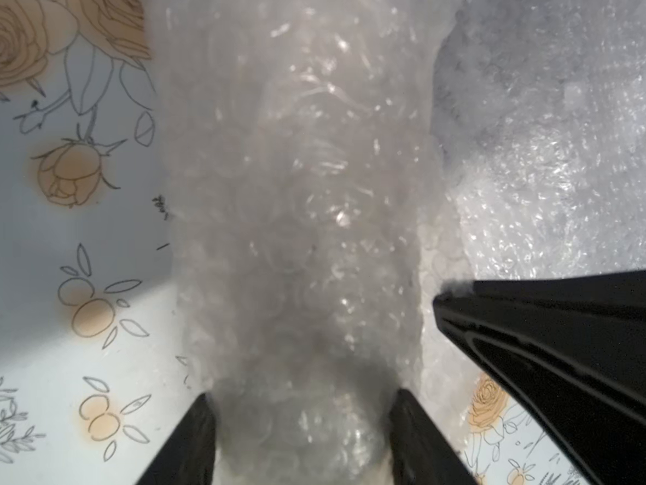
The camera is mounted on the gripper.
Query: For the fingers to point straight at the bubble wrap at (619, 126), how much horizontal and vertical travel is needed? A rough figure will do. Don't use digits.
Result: Right nineteen centimetres, up three centimetres
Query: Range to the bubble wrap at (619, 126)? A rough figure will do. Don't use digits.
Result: Twenty-two centimetres
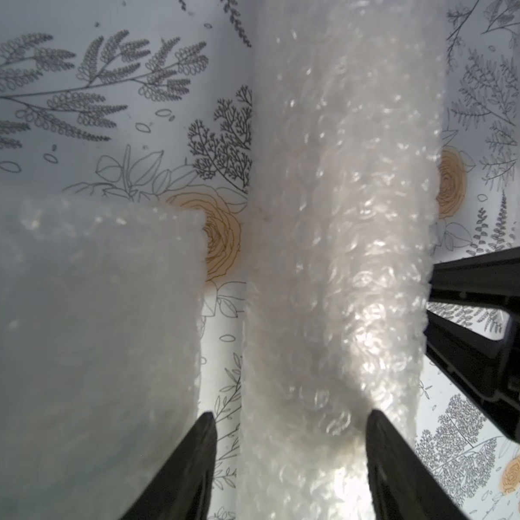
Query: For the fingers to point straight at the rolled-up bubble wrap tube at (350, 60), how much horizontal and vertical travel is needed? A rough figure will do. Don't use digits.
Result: Right two centimetres, up ten centimetres
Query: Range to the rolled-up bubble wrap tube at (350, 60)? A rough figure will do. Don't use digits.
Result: Nine centimetres
